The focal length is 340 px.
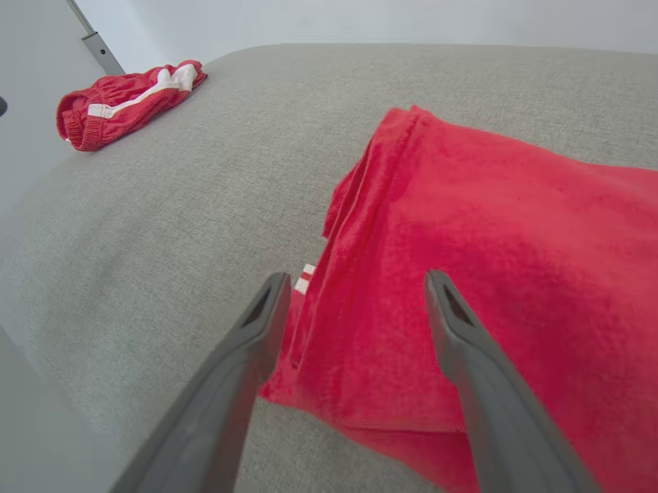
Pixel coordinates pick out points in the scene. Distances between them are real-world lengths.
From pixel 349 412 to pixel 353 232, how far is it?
0.08m

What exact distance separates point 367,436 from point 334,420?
1.5 cm

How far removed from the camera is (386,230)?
16.0 cm

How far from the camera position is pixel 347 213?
0.16 meters

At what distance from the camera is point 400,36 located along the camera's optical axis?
57.6 centimetres

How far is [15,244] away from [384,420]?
415 millimetres

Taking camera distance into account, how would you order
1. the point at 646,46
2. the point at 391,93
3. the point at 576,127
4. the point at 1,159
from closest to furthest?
the point at 576,127 < the point at 391,93 < the point at 646,46 < the point at 1,159

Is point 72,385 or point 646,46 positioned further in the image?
point 646,46

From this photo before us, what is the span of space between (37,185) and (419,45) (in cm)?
47.4

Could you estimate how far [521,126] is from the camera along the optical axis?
21.5 centimetres

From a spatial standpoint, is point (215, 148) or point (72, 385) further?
point (215, 148)

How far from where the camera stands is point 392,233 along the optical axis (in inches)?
6.21

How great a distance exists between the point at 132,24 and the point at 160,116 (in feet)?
2.79

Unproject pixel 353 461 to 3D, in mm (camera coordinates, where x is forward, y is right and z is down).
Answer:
(129, 10, 87)

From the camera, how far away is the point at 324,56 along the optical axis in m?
0.41

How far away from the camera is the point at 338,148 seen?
25.7 cm

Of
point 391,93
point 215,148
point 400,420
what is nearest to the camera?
point 400,420

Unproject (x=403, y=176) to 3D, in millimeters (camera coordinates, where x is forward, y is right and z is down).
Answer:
(170, 38, -36)

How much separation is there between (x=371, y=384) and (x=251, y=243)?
0.13 m

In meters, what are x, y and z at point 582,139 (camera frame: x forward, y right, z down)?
(0.191, 0.154, -0.066)

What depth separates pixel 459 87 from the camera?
0.27 meters

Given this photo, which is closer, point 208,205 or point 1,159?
point 208,205

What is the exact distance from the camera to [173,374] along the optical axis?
0.641 feet
